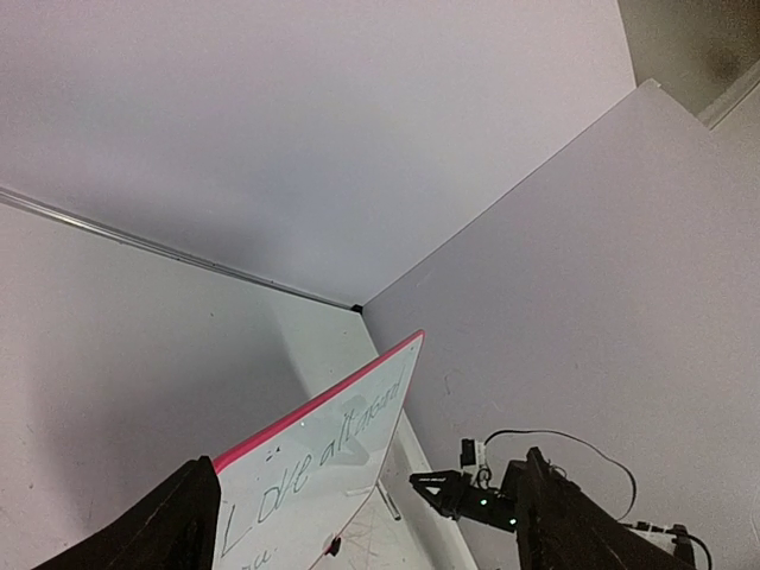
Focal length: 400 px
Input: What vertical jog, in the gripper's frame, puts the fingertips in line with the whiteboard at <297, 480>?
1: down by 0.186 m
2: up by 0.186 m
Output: 1
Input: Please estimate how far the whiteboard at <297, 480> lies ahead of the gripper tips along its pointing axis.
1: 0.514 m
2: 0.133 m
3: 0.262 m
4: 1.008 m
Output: 2
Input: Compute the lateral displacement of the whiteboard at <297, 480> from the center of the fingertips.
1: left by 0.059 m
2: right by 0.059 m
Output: 1
